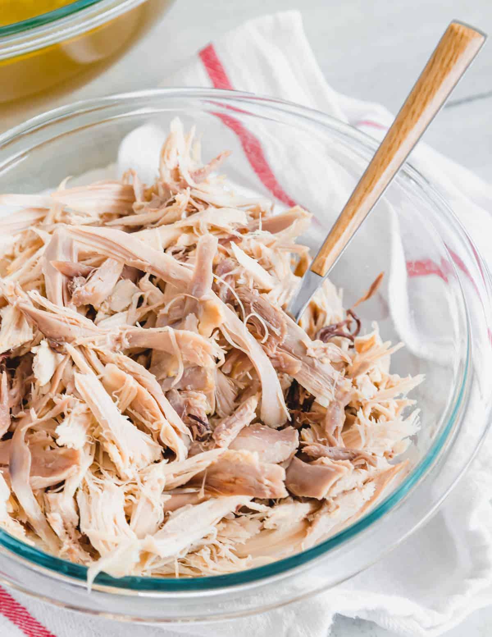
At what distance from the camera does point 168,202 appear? ~465 millimetres
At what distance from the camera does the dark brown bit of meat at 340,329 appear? ~469 millimetres
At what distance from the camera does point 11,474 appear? ~399 millimetres
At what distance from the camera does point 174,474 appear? ~403 millimetres
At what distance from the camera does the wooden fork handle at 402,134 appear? ~418 millimetres
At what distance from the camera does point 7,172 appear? ~499 millimetres
